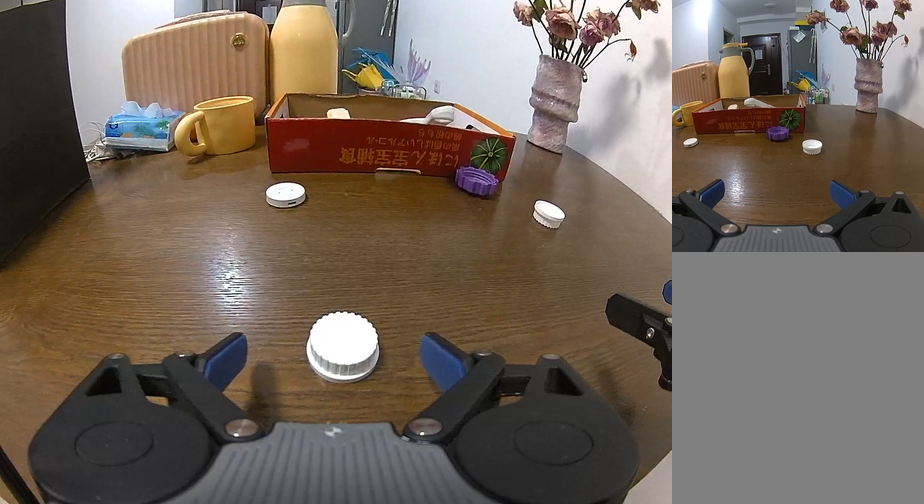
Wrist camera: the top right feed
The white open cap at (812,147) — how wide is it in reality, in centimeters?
Something like 4.0 centimeters.
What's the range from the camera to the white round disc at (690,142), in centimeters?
Close to 37.9 centimeters.
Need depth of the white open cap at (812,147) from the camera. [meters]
Approximately 0.319 meters.
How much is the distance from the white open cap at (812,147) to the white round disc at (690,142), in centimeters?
They're about 30.1 centimeters apart.
